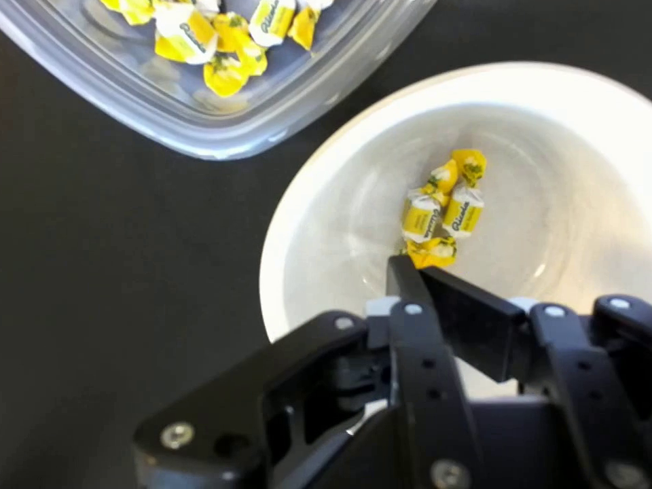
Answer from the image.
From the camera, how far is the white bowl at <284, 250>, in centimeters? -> Somewhere near 18.3 cm.
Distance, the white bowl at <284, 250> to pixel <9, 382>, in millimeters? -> That's roughly 224 mm.
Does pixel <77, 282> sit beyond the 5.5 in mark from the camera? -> Yes.
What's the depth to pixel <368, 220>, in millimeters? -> About 236 mm from the camera.
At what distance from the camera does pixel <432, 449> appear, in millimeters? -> That's 73 mm.
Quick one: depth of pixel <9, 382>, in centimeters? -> Looks like 30.0 cm.
